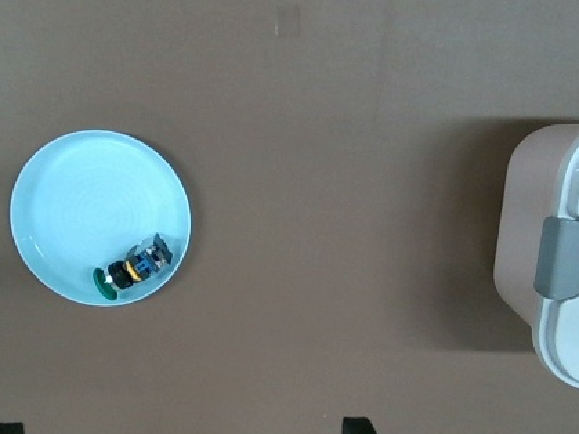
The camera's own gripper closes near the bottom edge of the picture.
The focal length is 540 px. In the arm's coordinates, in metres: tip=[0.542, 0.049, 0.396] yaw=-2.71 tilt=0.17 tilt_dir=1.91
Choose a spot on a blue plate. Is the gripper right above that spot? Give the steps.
Blue plate: pixel (96, 191)
Going straight down, the gripper lands at: (217, 191)
Offset right in the picture: about -0.125 m
Offset up in the picture: about 0.001 m
Picture right, in the arm's axes = (cos(yaw), sin(yaw)) = (cos(-2.71), sin(-2.71)) = (-0.908, -0.418)
Picture up, in the arm's axes = (-sin(yaw), cos(yaw)) = (0.418, -0.908)
Move = offset right * picture right + offset up * picture up = -0.125 * (-0.908, -0.418) + 0.001 * (0.418, -0.908) = (0.114, 0.051) m
New position = tip + move = (0.542, 0.049) + (0.114, 0.051) = (0.656, 0.100) m
Length of the move = sqrt(0.114^2 + 0.051^2) = 0.125 m
Lined up (within 0.02 m)? 0.125 >= 0.02, so no
